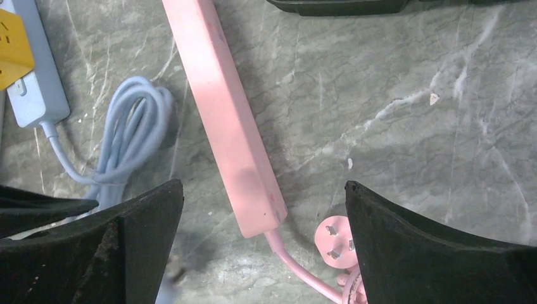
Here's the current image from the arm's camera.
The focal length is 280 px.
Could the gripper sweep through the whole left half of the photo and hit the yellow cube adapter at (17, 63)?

yes

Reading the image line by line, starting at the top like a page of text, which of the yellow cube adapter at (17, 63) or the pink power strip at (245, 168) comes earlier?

the yellow cube adapter

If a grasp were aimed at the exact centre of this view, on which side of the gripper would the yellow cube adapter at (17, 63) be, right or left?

left

